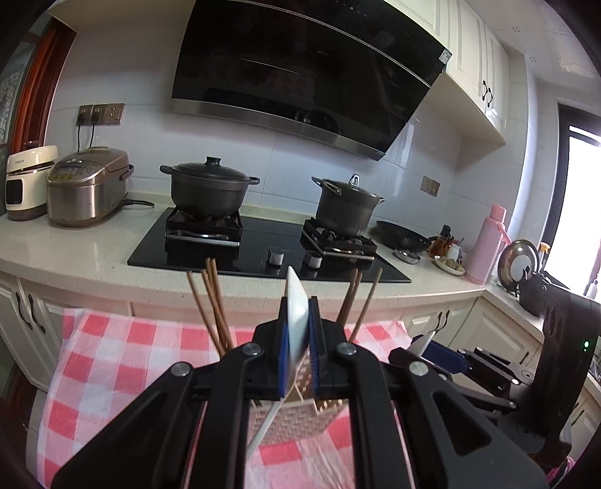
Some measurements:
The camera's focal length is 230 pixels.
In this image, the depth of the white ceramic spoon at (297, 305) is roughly 112 millimetres.
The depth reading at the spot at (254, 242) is 673 millimetres.
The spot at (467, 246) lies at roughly 1171 millimetres from the camera.
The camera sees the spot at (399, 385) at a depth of 64 millimetres.
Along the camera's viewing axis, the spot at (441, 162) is 1204 millimetres out.
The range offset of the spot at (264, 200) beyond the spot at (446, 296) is 286 millimetres.
